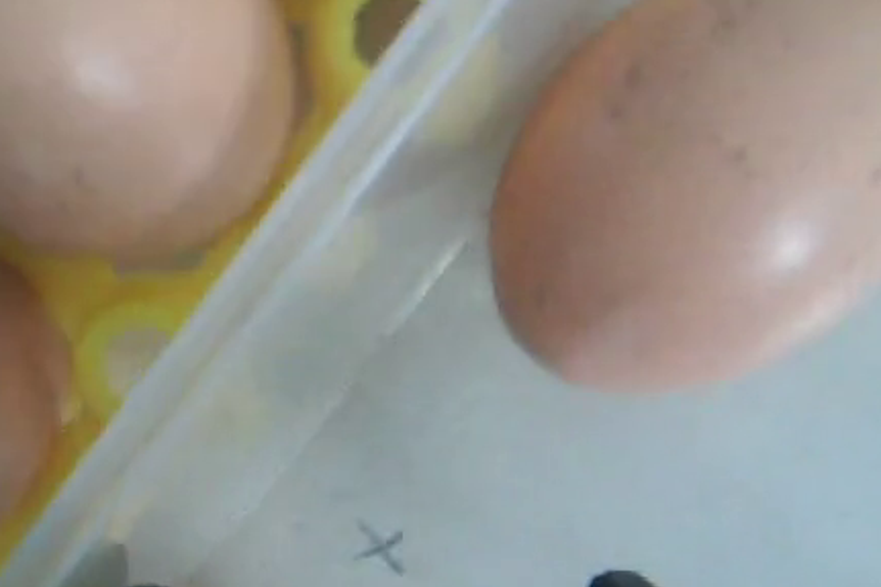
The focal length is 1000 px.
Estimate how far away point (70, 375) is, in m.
0.125
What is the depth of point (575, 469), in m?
0.154
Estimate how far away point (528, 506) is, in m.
0.156
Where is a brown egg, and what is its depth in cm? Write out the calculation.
Location: (726, 168)
Endpoints: (595, 38), (857, 300)
Apparent span = sqrt((857 - 595)**2 + (300 - 38)**2) = 371 px
Real span ~ 4.2 cm
Distance = focal length * real span / apparent span = 1000 * 4.2 / 371 = 11.3 cm
